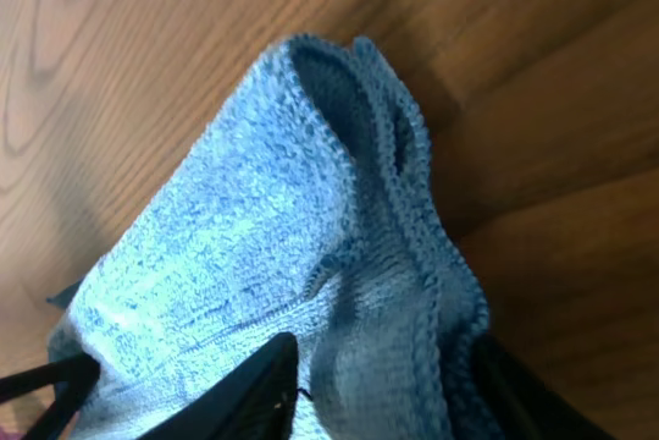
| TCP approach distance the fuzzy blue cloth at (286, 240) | 3.2cm |
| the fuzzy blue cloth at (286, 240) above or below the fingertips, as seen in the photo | Above |
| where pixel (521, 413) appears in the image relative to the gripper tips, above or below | Below |
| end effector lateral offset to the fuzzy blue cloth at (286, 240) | Left by 2.9cm |
